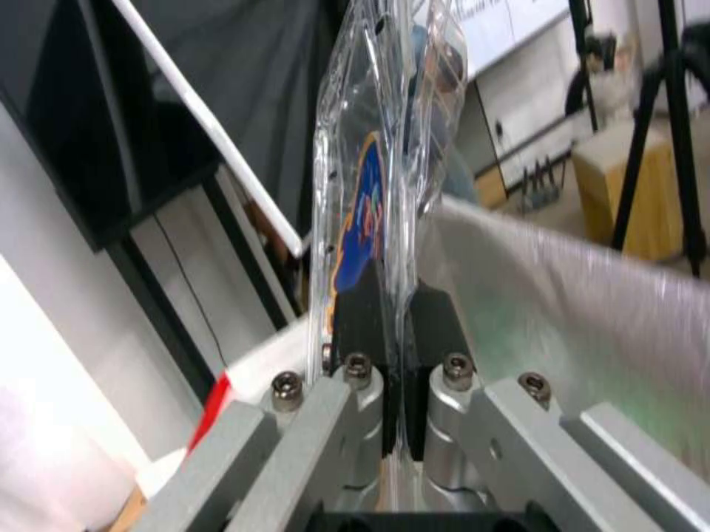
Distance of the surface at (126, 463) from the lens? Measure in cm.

77.8 centimeters.

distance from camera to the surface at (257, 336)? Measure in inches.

48.6 inches.

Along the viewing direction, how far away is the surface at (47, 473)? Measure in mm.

809 millimeters.

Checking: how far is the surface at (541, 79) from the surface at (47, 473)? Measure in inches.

107.9 inches.

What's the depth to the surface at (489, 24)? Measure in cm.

205.9 centimeters.

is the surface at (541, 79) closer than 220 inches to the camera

Yes.

